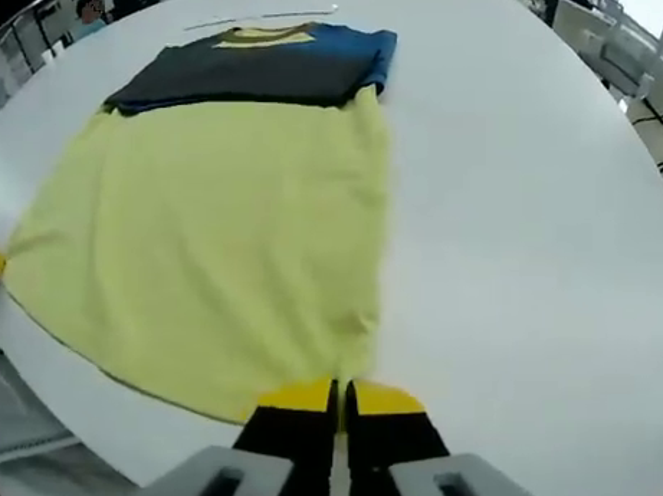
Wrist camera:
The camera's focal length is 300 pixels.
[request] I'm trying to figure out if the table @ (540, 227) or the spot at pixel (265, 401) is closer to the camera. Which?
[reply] spot at pixel (265, 401)
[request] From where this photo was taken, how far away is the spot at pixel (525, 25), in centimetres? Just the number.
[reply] 39.2
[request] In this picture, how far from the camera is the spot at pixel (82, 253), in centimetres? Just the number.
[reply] 16.3
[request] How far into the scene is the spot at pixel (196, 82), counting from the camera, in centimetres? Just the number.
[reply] 25.9
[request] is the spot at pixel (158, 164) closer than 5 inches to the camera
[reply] no
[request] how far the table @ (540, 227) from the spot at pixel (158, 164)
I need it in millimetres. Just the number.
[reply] 271
